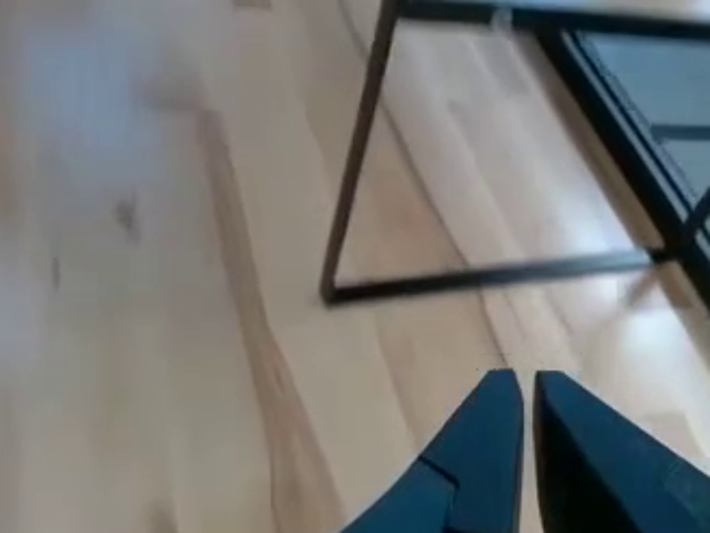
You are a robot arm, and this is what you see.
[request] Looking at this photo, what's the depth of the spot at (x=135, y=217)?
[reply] approx. 32.2 cm
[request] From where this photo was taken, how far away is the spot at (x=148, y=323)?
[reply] approx. 28.9 cm
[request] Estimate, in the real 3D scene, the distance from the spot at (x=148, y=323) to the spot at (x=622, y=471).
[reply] approx. 24.6 cm
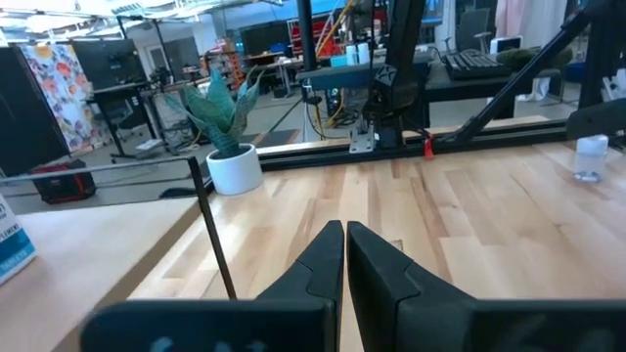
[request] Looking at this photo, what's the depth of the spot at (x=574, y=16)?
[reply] approx. 51.4 cm
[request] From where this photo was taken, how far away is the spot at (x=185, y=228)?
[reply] approx. 22.8 cm
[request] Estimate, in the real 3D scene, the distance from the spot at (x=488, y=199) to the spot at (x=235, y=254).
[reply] approx. 36.1 cm
